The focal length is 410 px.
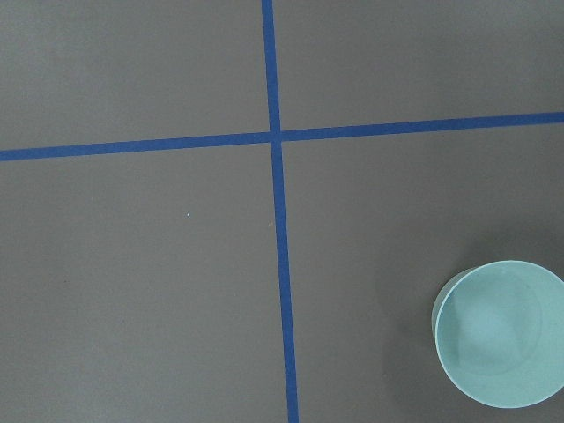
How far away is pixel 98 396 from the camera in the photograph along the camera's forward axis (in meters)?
0.39

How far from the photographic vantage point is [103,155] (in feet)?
1.27

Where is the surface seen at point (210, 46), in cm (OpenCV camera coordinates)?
(-6.7, -15.7, 38.4)

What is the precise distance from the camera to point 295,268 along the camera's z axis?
38.3cm

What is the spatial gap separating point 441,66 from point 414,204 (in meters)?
0.13

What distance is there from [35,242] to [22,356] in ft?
0.36

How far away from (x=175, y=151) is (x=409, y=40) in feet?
0.79

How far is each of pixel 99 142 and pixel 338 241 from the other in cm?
24.6

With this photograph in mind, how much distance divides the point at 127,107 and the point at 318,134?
18.2cm

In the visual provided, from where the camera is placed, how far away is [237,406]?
38.7 cm

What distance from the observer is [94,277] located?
0.39m

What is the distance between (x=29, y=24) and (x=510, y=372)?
556 mm

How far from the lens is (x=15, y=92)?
0.39 m

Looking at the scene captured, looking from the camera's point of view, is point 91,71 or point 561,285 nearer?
point 561,285

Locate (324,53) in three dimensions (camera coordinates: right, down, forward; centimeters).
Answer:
(4.0, -14.9, 38.1)

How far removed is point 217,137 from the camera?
385 millimetres

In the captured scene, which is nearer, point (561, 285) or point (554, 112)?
point (561, 285)

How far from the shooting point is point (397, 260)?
0.38 metres

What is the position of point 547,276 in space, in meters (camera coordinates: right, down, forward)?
(0.219, 0.052, 0.336)

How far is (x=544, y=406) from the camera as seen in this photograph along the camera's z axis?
37.8 centimetres
